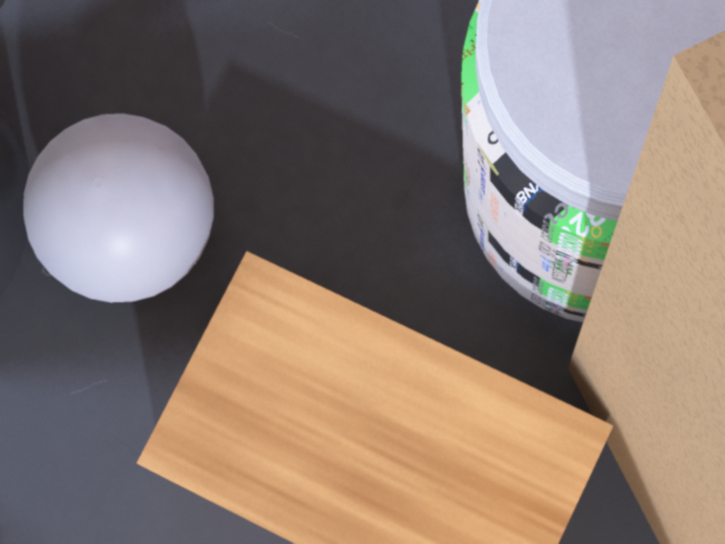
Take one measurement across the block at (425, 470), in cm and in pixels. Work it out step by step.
Actual span ≈ 9.2 cm
Edges: (190, 359), (561, 535)
Apparent span = √((561 − 190)² + (535 − 359)²) = 411 px
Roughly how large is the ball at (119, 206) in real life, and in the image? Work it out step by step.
Actual span ≈ 4.4 cm
Edges: (33, 250), (201, 166)
Apparent span = √((201 − 33)² + (250 − 166)²) = 188 px
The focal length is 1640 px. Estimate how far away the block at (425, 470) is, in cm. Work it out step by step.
Distance = focal length × actual span ÷ apparent span = 1640 × 9.2 ÷ 411 = 36.7 cm
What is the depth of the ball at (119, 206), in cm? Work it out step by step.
Distance = focal length × actual span ÷ apparent span = 1640 × 4.4 ÷ 188 = 38.4 cm
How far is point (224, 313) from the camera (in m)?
0.375
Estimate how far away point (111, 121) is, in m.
0.383
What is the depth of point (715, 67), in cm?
18.6
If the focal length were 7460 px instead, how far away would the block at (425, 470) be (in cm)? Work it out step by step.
Distance = focal length × actual span ÷ apparent span = 7460 × 9.2 ÷ 411 = 167.0 cm
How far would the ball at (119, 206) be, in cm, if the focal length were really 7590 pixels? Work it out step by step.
Distance = focal length × actual span ÷ apparent span = 7590 × 4.4 ÷ 188 = 177.6 cm
